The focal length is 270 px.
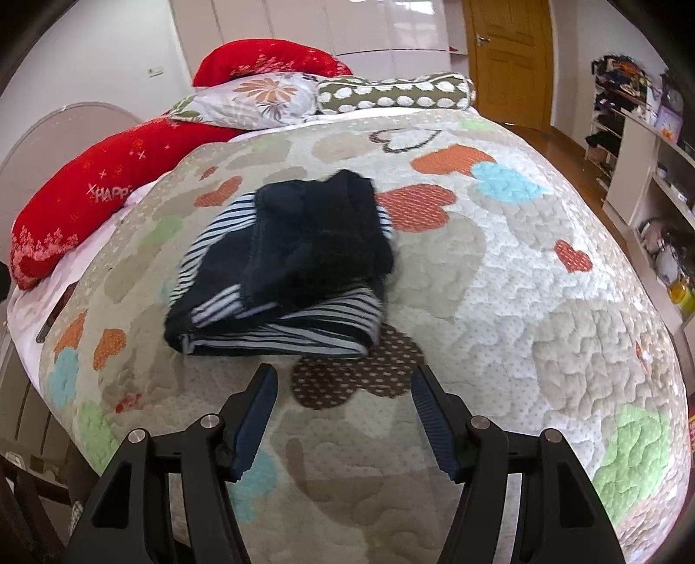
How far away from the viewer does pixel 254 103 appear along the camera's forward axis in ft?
1.768

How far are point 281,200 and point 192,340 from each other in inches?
4.76

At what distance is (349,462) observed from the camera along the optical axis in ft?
0.379

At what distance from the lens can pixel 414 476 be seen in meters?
0.105

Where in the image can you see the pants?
[287, 265]

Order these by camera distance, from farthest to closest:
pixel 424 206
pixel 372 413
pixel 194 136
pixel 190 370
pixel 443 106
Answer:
pixel 194 136, pixel 443 106, pixel 424 206, pixel 190 370, pixel 372 413

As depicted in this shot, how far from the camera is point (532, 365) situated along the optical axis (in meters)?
0.129

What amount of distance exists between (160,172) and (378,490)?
842mm

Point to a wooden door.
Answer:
(508, 57)

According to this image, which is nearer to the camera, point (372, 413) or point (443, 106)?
point (372, 413)

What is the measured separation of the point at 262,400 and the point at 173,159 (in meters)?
0.787

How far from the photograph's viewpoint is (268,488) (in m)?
0.112

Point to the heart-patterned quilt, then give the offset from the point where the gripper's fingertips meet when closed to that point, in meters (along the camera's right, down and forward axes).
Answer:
(500,278), offset (0.116, -0.052, 0.045)

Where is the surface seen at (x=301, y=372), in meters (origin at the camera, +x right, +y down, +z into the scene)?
(-0.025, 0.044, 0.155)

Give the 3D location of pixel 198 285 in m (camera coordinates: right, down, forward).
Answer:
(-0.102, -0.009, 0.169)

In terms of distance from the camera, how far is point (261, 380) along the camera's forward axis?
0.099m

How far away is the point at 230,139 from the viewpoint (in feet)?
2.092

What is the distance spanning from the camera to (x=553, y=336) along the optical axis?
136 millimetres

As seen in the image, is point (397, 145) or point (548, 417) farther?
point (397, 145)

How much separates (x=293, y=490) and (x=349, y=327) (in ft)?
0.316
